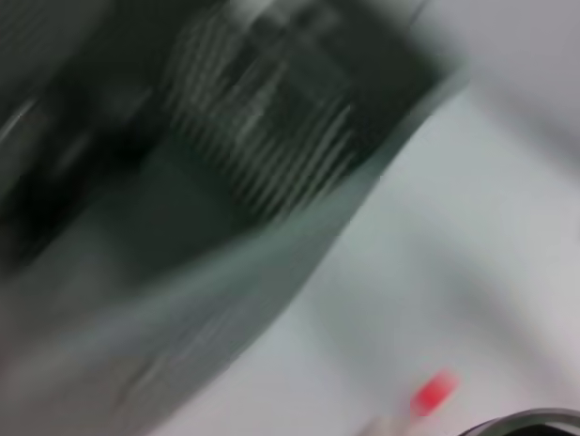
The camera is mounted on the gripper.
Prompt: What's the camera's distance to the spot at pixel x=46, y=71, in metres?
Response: Its depth is about 0.410 metres.

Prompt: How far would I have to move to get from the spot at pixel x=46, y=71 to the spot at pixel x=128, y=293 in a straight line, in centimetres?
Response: Around 17.0 centimetres.

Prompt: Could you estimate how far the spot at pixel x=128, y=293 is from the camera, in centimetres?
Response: About 38.1 centimetres.

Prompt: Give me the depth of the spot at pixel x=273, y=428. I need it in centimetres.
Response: Looks like 36.3 centimetres.

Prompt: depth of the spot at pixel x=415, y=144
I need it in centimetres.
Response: 72.5 centimetres from the camera.

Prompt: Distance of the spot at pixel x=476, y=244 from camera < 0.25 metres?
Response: No.

